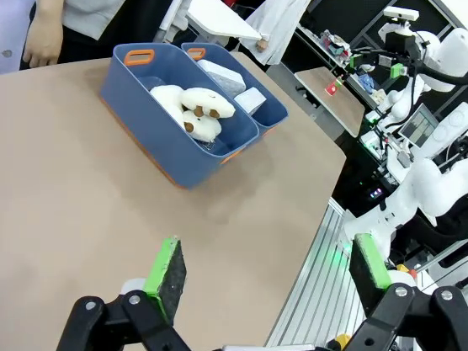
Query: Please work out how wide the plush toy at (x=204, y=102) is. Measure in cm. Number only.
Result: 4.9
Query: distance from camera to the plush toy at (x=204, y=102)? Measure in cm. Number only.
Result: 53.3
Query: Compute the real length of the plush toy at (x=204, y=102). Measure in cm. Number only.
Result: 9.7
